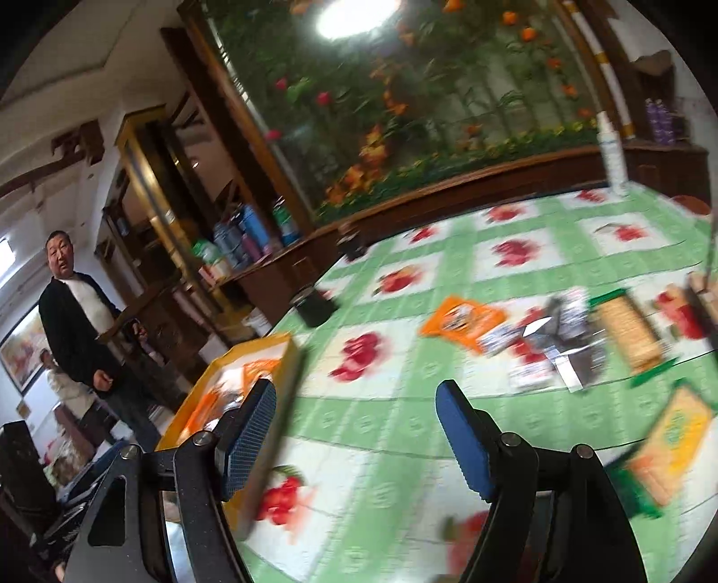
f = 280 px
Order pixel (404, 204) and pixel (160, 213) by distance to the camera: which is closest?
Should be pixel (404, 204).
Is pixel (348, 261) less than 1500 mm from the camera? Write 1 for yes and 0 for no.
1
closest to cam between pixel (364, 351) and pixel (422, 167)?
pixel (364, 351)
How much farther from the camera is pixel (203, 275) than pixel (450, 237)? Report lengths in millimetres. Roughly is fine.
Something like 1409 mm.
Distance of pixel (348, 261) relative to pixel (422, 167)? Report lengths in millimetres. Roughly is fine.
827 mm
